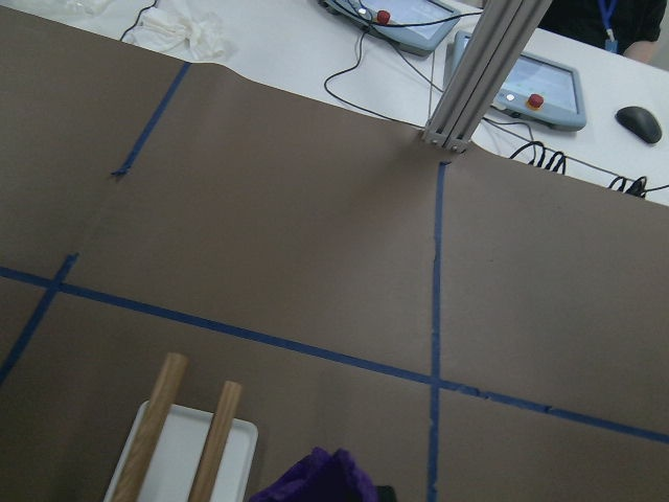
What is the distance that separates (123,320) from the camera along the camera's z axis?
48.4 cm

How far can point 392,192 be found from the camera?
66.5cm

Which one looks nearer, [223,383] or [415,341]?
[223,383]

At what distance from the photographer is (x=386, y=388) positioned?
0.50m

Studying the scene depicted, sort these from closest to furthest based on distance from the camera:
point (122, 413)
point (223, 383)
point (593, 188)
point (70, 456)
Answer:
1. point (70, 456)
2. point (122, 413)
3. point (223, 383)
4. point (593, 188)

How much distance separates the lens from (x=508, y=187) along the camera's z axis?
72.5 centimetres

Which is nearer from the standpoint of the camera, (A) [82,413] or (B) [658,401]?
(A) [82,413]

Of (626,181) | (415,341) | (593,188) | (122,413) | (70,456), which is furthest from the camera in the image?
(626,181)

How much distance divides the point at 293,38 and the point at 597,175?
2.186 ft

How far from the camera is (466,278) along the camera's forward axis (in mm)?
610

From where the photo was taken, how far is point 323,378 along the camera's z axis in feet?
1.63

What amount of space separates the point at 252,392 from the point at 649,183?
91.9 cm

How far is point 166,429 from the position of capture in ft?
1.43

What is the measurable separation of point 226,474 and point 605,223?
632 millimetres

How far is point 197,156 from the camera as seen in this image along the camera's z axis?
625 mm

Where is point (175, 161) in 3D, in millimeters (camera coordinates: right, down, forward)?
(-201, -116, 612)

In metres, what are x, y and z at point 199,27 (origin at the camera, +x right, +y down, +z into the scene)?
(-0.257, -0.427, 0.917)

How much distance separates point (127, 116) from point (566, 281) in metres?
0.62

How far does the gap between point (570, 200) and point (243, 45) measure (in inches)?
25.90

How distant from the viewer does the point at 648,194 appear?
95.2 centimetres

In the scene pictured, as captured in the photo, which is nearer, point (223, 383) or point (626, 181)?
point (223, 383)

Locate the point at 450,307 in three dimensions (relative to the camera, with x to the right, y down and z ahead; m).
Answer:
(0.137, 0.064, 0.578)

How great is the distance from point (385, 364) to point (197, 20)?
2.525 ft
